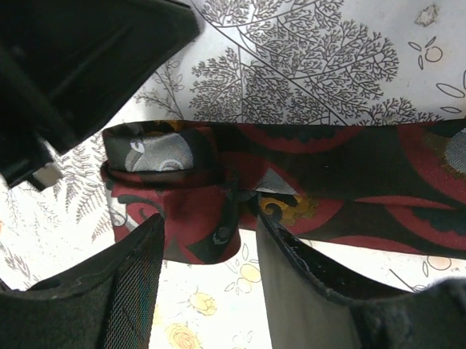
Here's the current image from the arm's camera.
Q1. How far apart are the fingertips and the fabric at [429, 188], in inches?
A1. ~3.3 in

